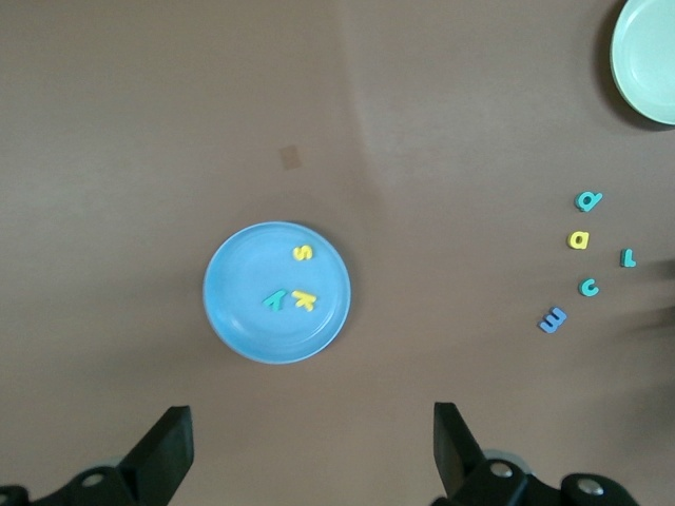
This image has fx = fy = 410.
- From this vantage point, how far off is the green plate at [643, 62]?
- The distance between the lens and the green plate at [643, 62] is 53.5 centimeters.
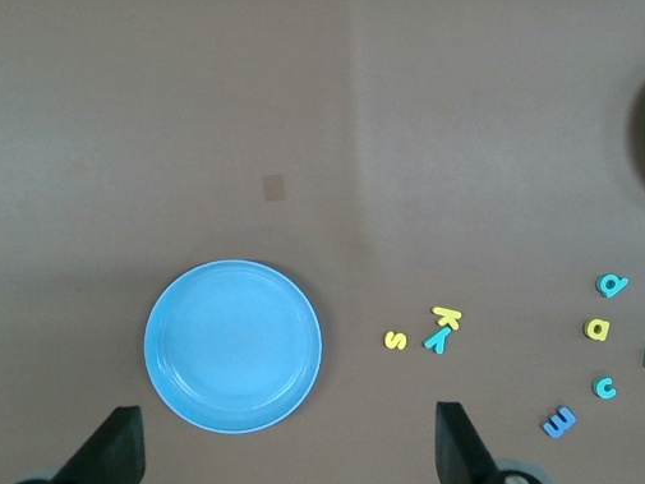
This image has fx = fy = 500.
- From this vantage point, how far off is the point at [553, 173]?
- The distance between the lens and the point at [553, 173] is 58.0 centimeters.
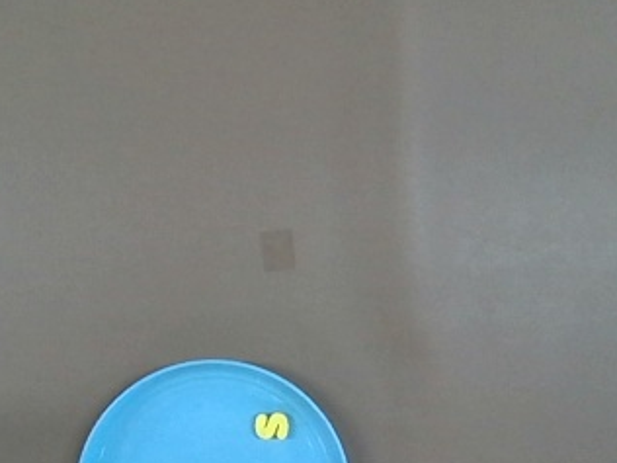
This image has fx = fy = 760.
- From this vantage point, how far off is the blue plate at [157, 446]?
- The distance between the lens and the blue plate at [157, 446] is 54.0 centimeters.
